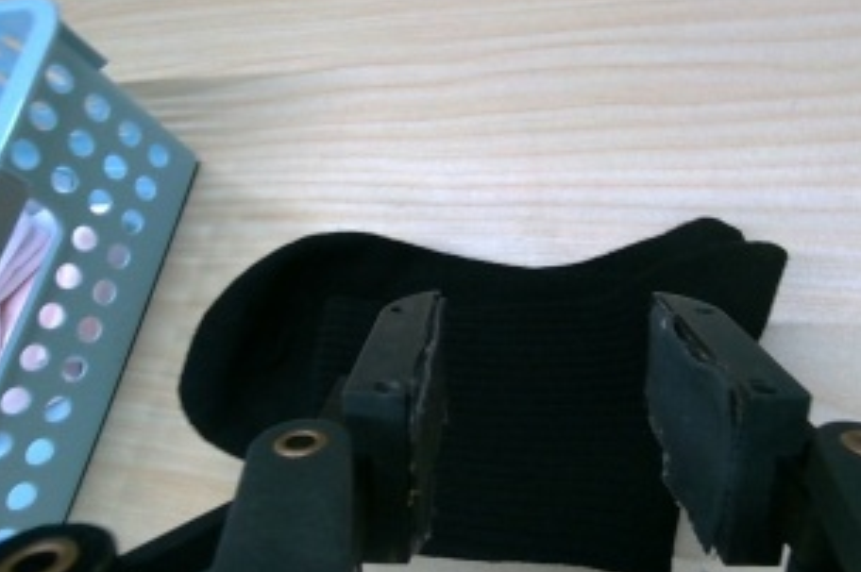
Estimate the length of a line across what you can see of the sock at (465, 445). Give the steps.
True size ~ 9.0 cm
Endpoints: (450, 557), (490, 265)
Size in pixels = sqrt((490 - 450)**2 + (557 - 265)**2) = 295 px
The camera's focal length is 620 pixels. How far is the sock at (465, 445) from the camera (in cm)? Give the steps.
Depth = focal length * true size / size in pixels = 620 * 9.0 / 295 = 18.9 cm
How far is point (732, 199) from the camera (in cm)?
19.9
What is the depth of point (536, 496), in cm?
17.3
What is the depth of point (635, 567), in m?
0.163
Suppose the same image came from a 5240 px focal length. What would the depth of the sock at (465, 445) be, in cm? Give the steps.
Depth = focal length * true size / size in pixels = 5240 * 9.0 / 295 = 159.9 cm
